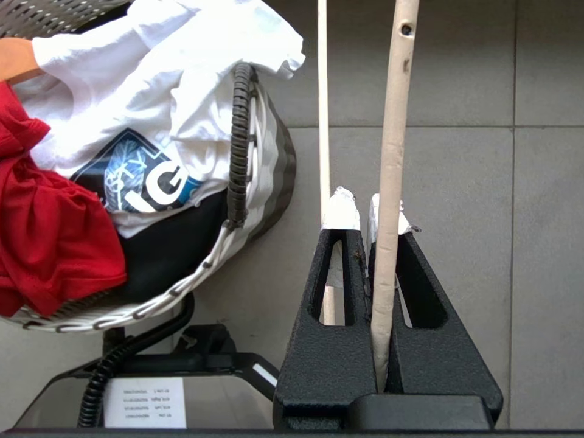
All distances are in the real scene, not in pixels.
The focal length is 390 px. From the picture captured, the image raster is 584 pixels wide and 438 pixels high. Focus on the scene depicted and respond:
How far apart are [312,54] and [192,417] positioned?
57.8 centimetres

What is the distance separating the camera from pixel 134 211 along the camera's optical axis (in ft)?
1.263

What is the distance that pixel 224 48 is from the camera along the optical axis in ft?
1.101

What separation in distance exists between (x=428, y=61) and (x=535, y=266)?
0.387 metres

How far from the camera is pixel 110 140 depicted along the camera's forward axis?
385 millimetres

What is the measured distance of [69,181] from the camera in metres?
0.375

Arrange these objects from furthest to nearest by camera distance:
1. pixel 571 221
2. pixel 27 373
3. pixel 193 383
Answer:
pixel 27 373, pixel 571 221, pixel 193 383

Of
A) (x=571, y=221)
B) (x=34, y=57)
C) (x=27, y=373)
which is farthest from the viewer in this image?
(x=27, y=373)

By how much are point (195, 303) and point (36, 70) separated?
1.458 ft

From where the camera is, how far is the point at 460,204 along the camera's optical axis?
64.4cm

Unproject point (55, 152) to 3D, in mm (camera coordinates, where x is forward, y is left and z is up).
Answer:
(389, 217, 61)

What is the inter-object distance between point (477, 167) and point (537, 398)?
0.400 meters

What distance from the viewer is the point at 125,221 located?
39.7cm

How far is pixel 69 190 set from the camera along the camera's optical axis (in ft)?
1.186

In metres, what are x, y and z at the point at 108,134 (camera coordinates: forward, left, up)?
(0.376, 0.164, 0.077)

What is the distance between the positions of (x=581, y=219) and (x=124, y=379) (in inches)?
28.02

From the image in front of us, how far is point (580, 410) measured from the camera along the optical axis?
0.615 m

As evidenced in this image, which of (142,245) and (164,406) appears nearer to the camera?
(142,245)

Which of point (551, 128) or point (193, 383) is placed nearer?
point (193, 383)

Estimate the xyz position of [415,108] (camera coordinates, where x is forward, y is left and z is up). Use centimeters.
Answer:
(65.2, -21.0, 18.6)

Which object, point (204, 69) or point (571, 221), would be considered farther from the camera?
point (571, 221)

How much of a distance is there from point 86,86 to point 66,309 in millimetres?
232

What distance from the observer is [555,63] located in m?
0.609
